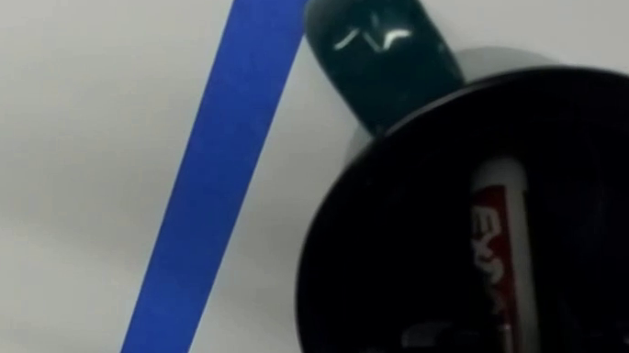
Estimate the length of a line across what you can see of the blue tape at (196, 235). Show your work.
True size ≈ 2.4 cm
Opposite edges: (162, 220), (228, 243)
Size in pixels = √((228 - 162)² + (243 - 220)²) = 70 px
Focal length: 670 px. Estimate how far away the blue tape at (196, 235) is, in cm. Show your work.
Distance = focal length · true size / size in pixels = 670 · 2.4 / 70 = 23.0 cm
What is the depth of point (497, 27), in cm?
21.1
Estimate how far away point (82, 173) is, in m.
0.228
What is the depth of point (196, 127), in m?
0.223
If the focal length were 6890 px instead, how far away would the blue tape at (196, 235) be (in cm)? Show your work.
Distance = focal length · true size / size in pixels = 6890 · 2.4 / 70 = 236.2 cm
